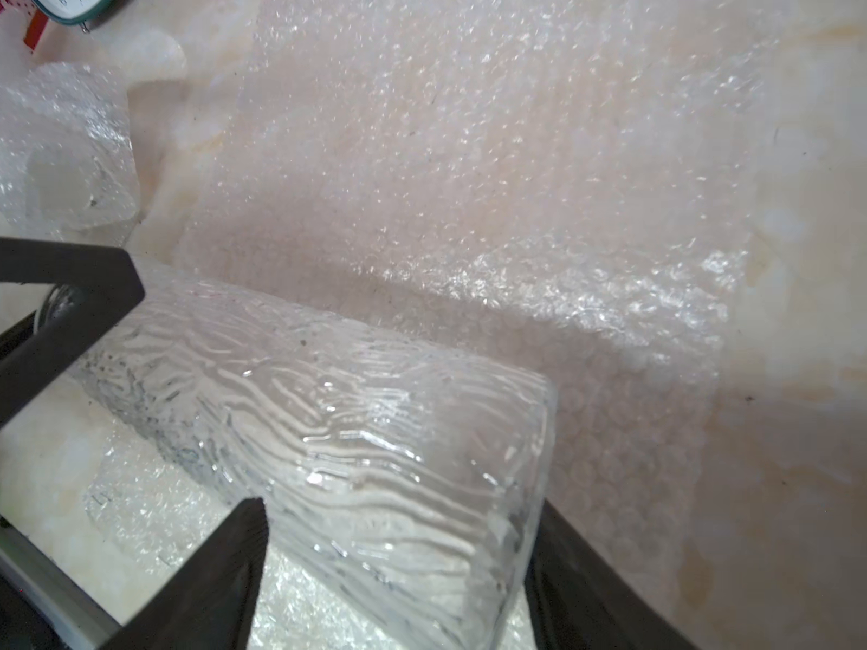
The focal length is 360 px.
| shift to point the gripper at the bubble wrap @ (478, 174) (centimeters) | 4.8 right and 6.6 up |
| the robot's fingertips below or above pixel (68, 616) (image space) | above |
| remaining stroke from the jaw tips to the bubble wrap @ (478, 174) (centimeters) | 14.6 |
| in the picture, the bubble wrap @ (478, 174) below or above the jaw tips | above |
